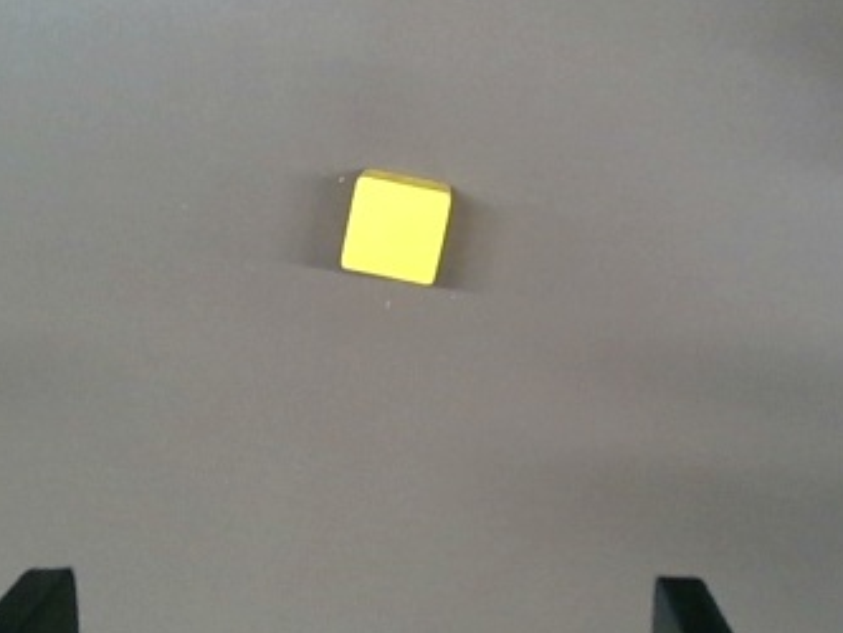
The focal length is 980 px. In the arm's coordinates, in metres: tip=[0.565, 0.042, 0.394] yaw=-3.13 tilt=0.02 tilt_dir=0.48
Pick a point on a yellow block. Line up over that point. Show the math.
Yellow block: pixel (396, 229)
Going straight down, the gripper lands at: (423, 275)
Offset right in the image: about -0.014 m
Offset up in the image: about 0.025 m
Image right, in the arm's axes = (cos(yaw), sin(yaw)) = (cos(-3.13), sin(-3.13)) = (-1.000, -0.012)
Image up, in the arm's axes = (-sin(yaw), cos(yaw)) = (0.012, -1.000)
Move = offset right * image right + offset up * image up = -0.014 * (-1.000, -0.012) + 0.025 * (0.012, -1.000) = (0.014, -0.025) m
Goal = tip + move = (0.565, 0.042) + (0.014, -0.025) = (0.579, 0.017) m
Length of the move = sqrt(0.014^2 + (-0.025)^2) = 0.029 m
Lined up already (within 0.02 m)? 0.029 >= 0.02, so no
